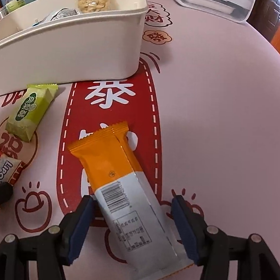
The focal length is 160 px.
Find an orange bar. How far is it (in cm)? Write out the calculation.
Location: (121, 188)
Endpoints: (103, 216), (153, 193)
Size in the image = √((153 - 103)² + (216 - 193)²) = 55 px
True size ≈ 3.9 cm
Distance = focal length · true size / size in the image = 160 · 3.9 / 55 = 11.3 cm
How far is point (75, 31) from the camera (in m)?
0.098
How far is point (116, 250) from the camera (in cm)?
11.0
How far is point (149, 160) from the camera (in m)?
0.136
